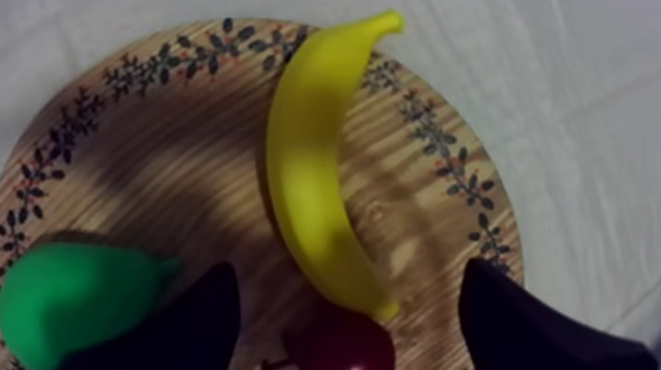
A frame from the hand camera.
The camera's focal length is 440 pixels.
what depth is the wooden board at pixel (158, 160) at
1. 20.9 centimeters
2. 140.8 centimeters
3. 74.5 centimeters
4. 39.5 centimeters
1.
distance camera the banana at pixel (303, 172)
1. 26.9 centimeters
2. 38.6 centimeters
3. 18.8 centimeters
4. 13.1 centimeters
3.
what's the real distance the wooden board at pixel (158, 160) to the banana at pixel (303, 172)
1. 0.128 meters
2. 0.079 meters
2.
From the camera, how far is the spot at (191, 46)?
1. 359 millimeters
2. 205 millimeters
2.
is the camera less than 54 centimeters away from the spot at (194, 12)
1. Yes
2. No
1.
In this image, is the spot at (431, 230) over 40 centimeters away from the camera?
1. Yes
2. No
2.
